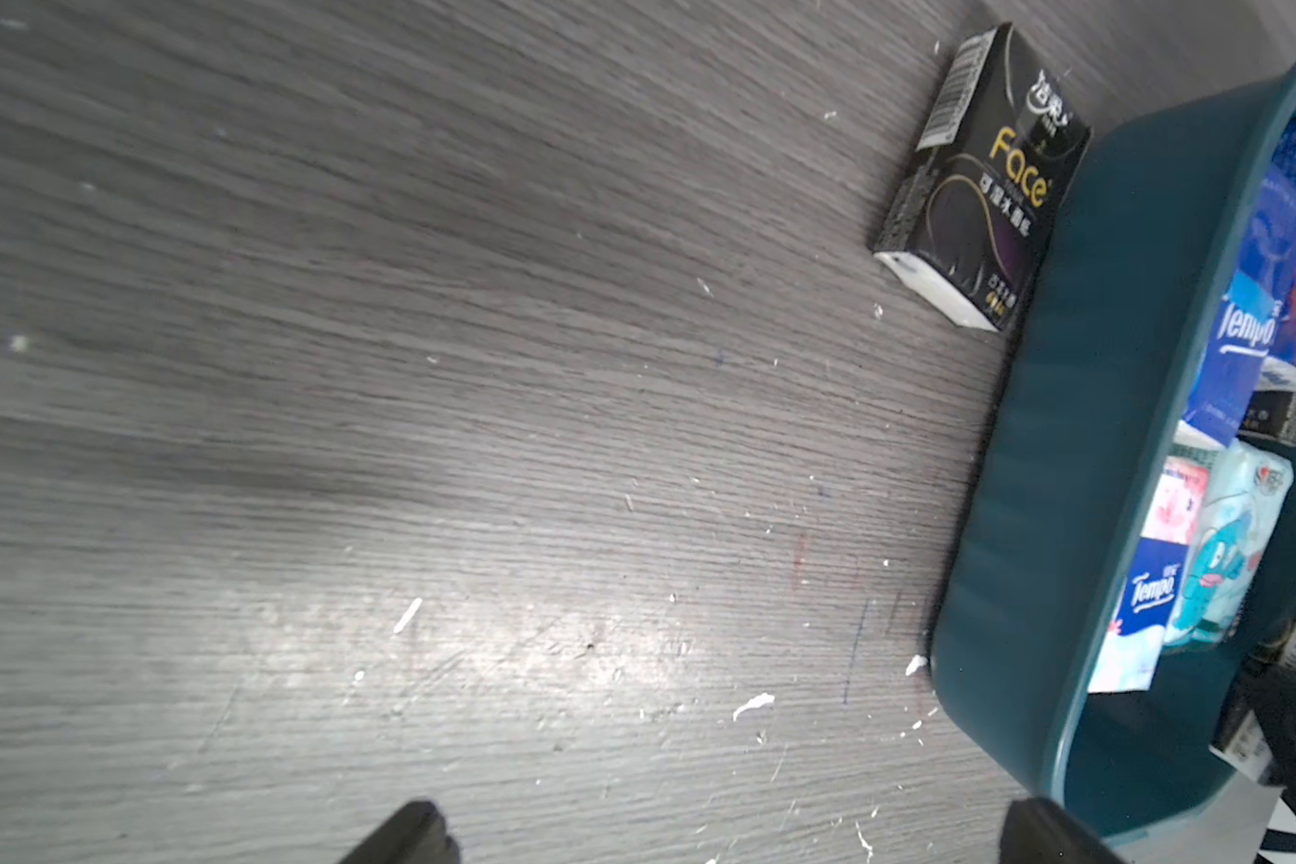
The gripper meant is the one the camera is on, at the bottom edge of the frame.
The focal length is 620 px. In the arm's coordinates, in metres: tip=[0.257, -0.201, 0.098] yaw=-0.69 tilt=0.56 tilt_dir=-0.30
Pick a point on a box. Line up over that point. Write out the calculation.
Box: at (1000, 148)
Where the gripper would land: (553, 612)
Offset right in the image: about 0.123 m
Offset up in the image: about 0.112 m
Image right, in the arm's axes = (cos(yaw), sin(yaw)) = (cos(-0.69), sin(-0.69)) = (0.771, -0.637)
Image up, in the arm's axes = (-sin(yaw), cos(yaw)) = (0.637, 0.771)
Move = offset right * image right + offset up * image up = 0.123 * (0.771, -0.637) + 0.112 * (0.637, 0.771) = (0.166, 0.008) m
Goal = tip + move = (0.257, -0.201) + (0.166, 0.008) = (0.423, -0.193) m
Distance to move = sqrt(0.166^2 + 0.008^2) = 0.166 m
Lined up already (within 0.02 m)? 0.166 >= 0.02, so no
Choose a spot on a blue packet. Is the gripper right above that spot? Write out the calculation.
Blue packet: at (1241, 337)
Where the gripper would land: (553, 612)
Offset right in the image: about 0.192 m
Offset up in the image: about 0.065 m
Image right, in the arm's axes = (cos(yaw), sin(yaw)) = (cos(-0.69), sin(-0.69)) = (0.771, -0.637)
Image up, in the arm's axes = (-sin(yaw), cos(yaw)) = (0.637, 0.771)
Move = offset right * image right + offset up * image up = 0.192 * (0.771, -0.637) + 0.065 * (0.637, 0.771) = (0.189, -0.072) m
Goal = tip + move = (0.257, -0.201) + (0.189, -0.072) = (0.446, -0.273) m
Distance to move = sqrt(0.189^2 + (-0.072)^2) = 0.202 m
Lined up (within 0.02 m)? 0.202 >= 0.02, so no
